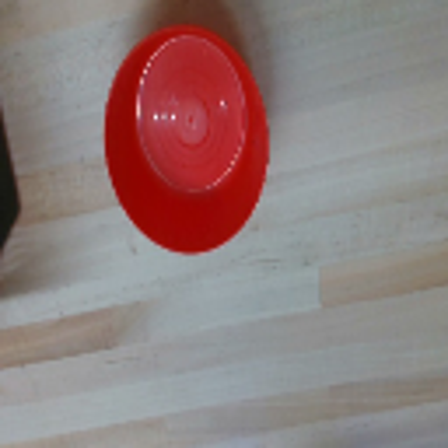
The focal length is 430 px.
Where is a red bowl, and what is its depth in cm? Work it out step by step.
Position in the image: (187, 134)
Opposite edges: (106, 140), (267, 140)
Size in the image = 267 - 106 = 161 px
True size ≈ 11.9 cm
Distance = focal length × true size / size in the image = 430 × 11.9 / 161 = 31.8 cm
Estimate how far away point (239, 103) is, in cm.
33.4
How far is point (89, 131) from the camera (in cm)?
34.5
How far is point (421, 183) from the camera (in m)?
0.35
